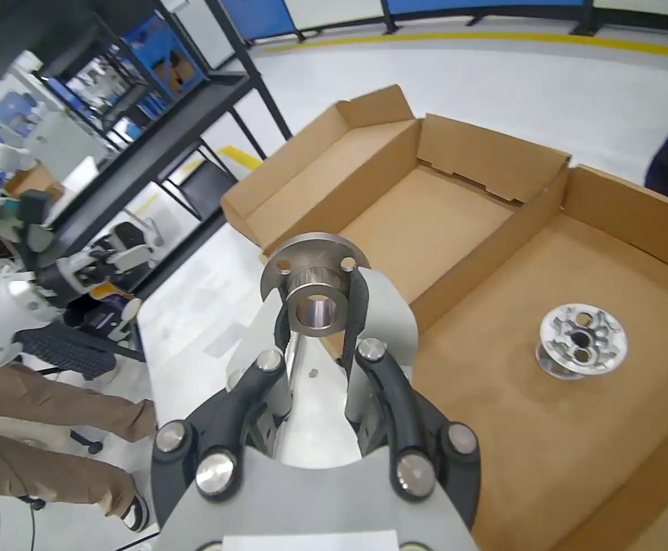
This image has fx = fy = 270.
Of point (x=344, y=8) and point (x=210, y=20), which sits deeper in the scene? Point (x=210, y=20)
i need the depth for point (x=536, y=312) 11.3 in
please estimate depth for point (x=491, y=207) 13.8 in
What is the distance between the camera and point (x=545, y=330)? 9.2 in
